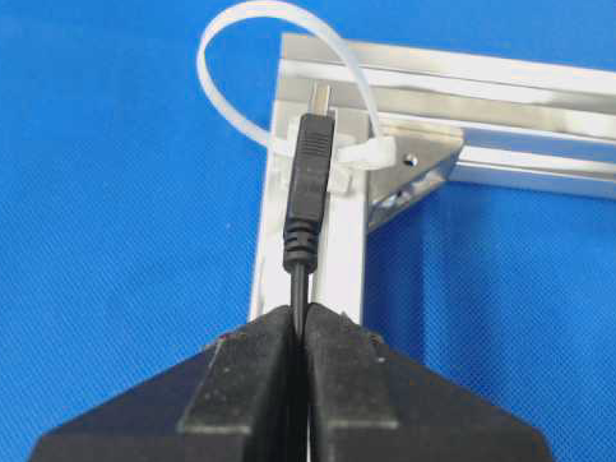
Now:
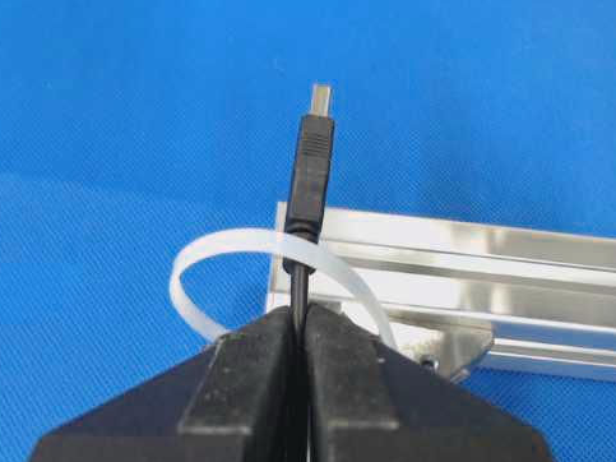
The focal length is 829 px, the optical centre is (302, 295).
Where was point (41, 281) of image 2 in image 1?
[81, 109]
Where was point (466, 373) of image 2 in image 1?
[435, 178]
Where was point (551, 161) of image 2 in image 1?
[521, 23]
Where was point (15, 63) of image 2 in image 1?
out of view
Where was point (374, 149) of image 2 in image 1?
[366, 11]
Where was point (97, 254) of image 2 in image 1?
[128, 89]
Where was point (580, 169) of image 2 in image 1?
[546, 29]
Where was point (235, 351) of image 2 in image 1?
on the gripper
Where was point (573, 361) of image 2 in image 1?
[530, 171]
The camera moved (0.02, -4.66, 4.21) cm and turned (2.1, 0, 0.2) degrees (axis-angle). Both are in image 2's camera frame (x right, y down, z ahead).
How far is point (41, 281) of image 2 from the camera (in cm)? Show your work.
Match in image 1: (81, 109)
Lens distortion: small
Without the rotation = (81, 109) rotated by (-2.1, 0, -0.2) degrees = (82, 141)
Parallax in y = 141 - 281 = -140 px
Pixels from centre = 141 - 295 = -154 px
Depth = (focal length · move down - pixels from centre · move ahead) / parallax = (829 · (-4.66) - (-154) · 4.21) / (-140) = (-3863.14 - (-648.34)) / (-140) = -3214.8 / (-140) = 23.0 cm
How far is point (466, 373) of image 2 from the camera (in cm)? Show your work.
Match in image 1: (435, 178)
Lens distortion: small
Without the rotation = (435, 178) rotated by (-2.1, 0, -0.2) degrees = (434, 208)
Parallax in y = 208 - 373 = -165 px
Pixels from centre = 208 - 295 = -87 px
Depth = (focal length · move down - pixels from centre · move ahead) / parallax = (829 · (-4.66) - (-87) · 4.21) / (-165) = (-3863.14 - (-366.27)) / (-165) = -3496.87 / (-165) = 21.2 cm
